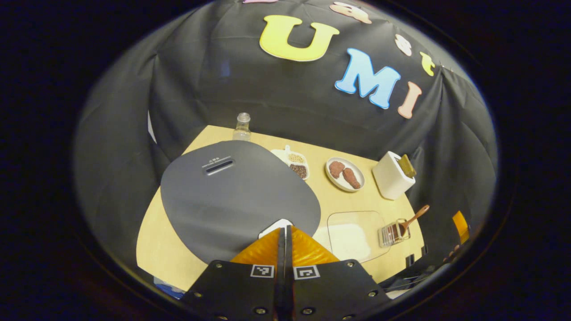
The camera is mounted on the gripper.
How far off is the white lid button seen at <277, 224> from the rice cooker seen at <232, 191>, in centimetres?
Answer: 8.3 centimetres
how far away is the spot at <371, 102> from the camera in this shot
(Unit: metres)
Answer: 0.636 metres
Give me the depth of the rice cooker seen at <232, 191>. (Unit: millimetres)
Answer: 195 millimetres
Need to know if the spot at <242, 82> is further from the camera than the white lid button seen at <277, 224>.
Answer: yes
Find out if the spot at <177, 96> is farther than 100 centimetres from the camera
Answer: no
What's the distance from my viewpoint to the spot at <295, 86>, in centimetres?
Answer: 58.9 centimetres
